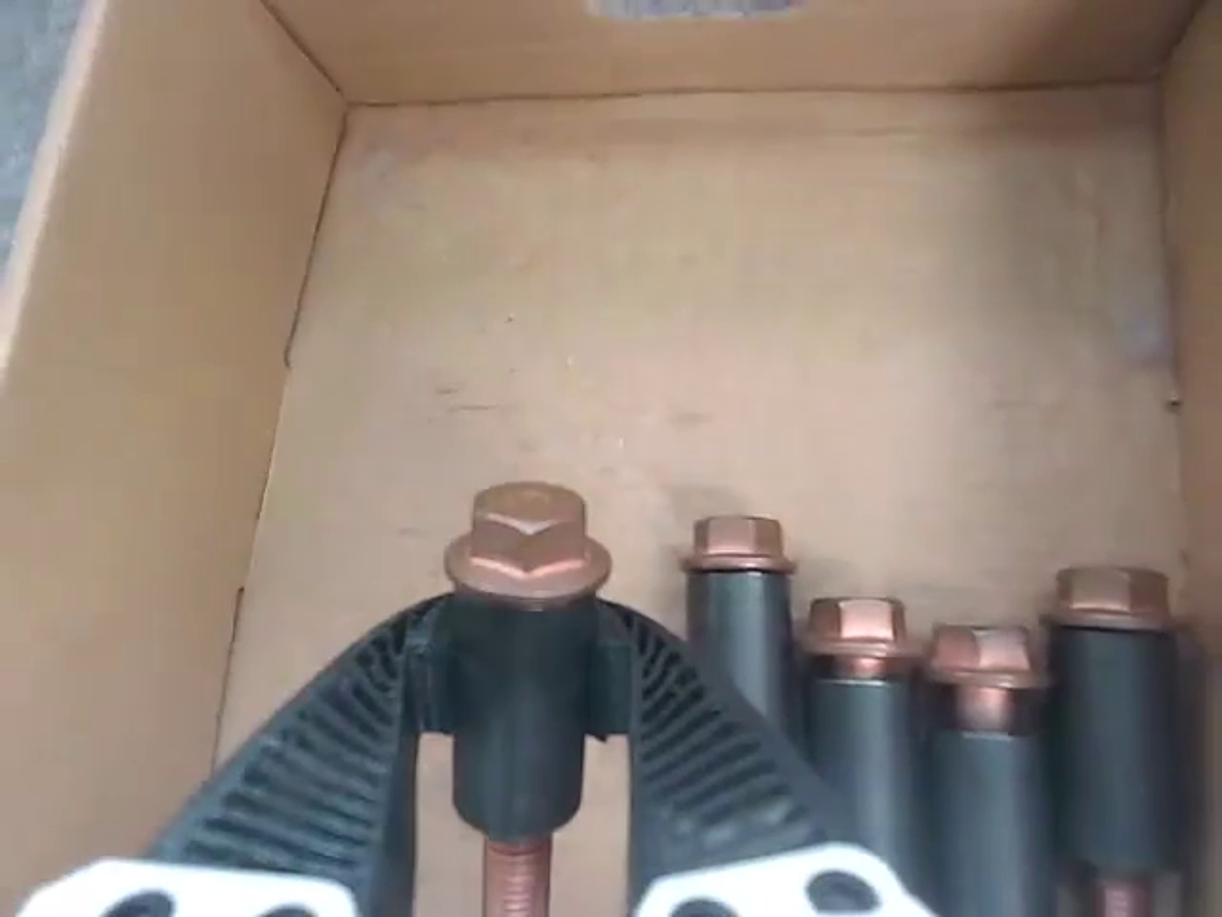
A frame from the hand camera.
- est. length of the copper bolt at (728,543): 1.6 cm
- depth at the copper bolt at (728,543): 15.6 cm
